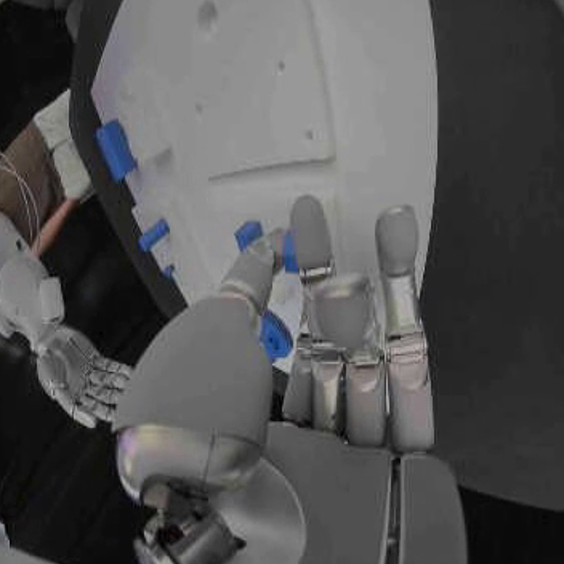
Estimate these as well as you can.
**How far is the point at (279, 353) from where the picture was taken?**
The camera is 23 cm from the point at (279, 353).

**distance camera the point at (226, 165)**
The depth is 14 cm.

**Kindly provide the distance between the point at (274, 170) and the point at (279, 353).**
I'd say 15 cm.

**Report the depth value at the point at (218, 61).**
I'd say 10 cm.

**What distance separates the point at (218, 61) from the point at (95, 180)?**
About 59 cm apart.

